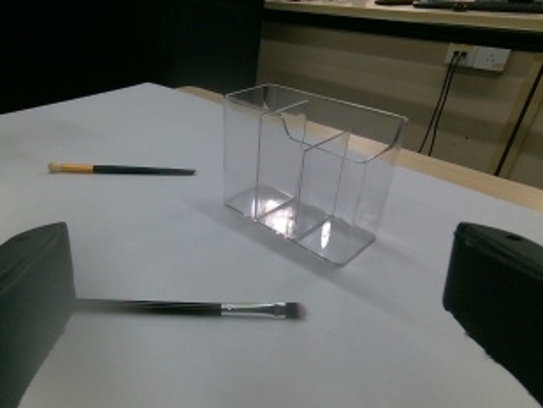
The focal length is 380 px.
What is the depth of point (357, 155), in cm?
29.2
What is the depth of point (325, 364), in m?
0.210
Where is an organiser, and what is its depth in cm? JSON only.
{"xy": [310, 169], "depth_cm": 26.2}
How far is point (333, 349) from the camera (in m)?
0.219
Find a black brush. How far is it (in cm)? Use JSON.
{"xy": [202, 308], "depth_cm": 24.1}
